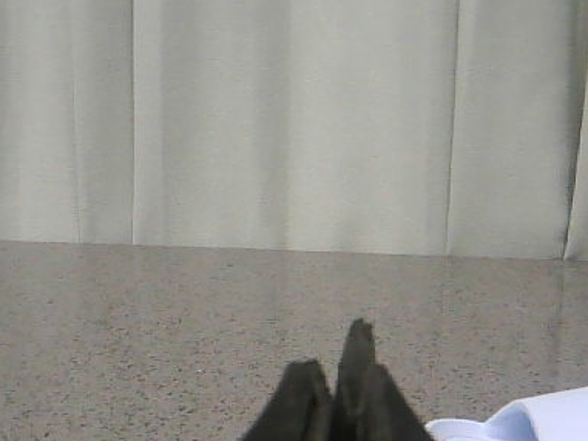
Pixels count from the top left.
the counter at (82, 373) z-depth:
45.8 centimetres
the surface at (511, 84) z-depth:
69.5 centimetres
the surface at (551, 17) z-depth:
68.2 centimetres
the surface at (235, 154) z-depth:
74.1 centimetres
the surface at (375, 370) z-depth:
11.6 centimetres
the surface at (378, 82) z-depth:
71.0 centimetres
